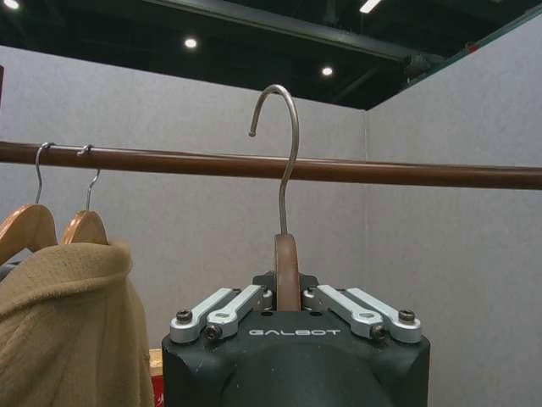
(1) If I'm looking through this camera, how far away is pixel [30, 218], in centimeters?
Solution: 34.7 cm
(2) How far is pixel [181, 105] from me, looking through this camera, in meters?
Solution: 0.871 m
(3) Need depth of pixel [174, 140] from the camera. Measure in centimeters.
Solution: 86.0 cm
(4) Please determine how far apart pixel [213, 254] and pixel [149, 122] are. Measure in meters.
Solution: 0.377 m
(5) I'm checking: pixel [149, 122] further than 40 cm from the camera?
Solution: yes
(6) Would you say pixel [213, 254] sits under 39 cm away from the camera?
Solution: no
